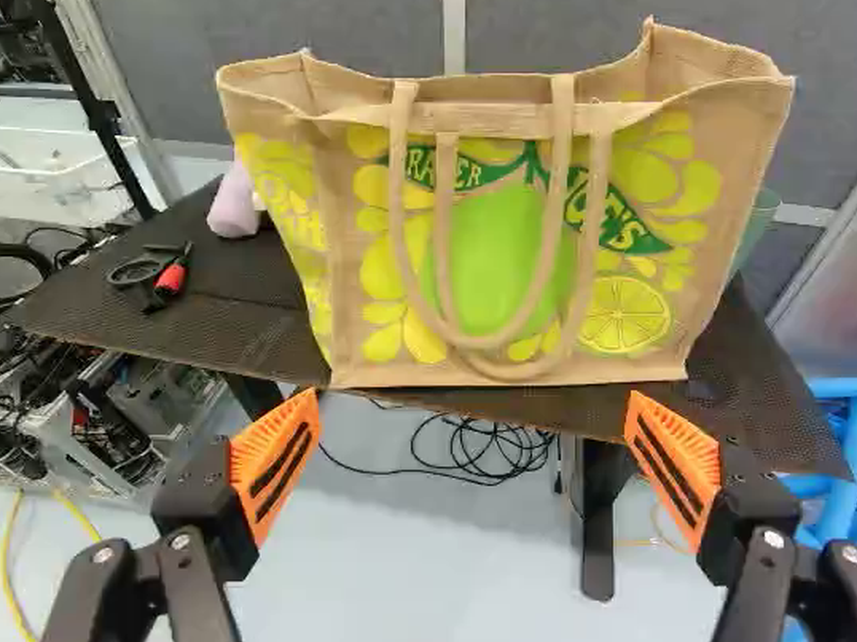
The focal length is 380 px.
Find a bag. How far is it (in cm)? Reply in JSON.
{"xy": [488, 228], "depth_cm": 42.7}
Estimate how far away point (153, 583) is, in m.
0.103
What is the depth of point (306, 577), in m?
0.867
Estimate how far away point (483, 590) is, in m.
0.859
